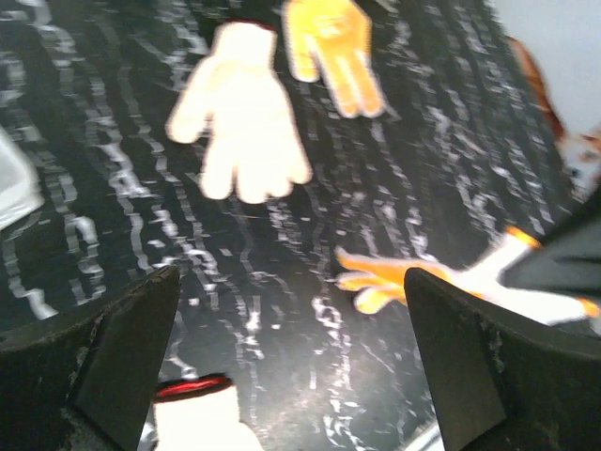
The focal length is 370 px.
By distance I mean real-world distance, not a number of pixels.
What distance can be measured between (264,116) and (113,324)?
36.8 centimetres

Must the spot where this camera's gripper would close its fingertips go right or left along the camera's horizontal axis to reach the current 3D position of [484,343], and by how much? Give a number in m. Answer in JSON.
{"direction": "right", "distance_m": 0.047}

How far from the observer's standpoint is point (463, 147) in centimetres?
56.5

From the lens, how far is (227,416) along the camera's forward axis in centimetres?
34.7

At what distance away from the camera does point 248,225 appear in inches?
15.88

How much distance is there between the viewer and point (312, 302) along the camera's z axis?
41.7cm

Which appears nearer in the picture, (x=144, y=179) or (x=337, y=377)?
(x=144, y=179)

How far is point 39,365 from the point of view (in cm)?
6.9

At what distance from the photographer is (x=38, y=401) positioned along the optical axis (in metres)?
0.069

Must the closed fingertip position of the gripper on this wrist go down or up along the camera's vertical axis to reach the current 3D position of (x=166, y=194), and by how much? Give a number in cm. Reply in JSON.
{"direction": "up", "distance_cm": 5.3}

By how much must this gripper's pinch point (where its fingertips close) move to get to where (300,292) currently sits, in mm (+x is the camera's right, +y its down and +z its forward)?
(9, 53, 263)

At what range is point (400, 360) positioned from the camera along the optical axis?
448 mm

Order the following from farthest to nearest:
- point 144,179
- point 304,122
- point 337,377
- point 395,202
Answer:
1. point 395,202
2. point 304,122
3. point 337,377
4. point 144,179

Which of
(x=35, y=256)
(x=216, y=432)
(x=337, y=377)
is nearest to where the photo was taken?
(x=35, y=256)

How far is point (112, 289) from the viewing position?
33.9 cm

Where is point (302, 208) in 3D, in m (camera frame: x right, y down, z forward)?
(0.011, -0.024, 0.434)

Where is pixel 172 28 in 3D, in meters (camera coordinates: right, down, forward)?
(-0.137, -0.226, 0.411)

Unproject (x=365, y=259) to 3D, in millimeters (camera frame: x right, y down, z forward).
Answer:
(88, 37, 447)

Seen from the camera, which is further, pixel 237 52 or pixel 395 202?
pixel 395 202

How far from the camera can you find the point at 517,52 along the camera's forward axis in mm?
675

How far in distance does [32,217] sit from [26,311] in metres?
0.082

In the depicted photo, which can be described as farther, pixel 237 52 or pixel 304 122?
pixel 304 122

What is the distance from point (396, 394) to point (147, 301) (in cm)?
40.1

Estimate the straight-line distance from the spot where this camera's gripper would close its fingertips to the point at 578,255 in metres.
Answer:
0.207

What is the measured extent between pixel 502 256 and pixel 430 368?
16.8 centimetres

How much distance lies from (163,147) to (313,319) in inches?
9.69

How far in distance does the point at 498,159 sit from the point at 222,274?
0.484m
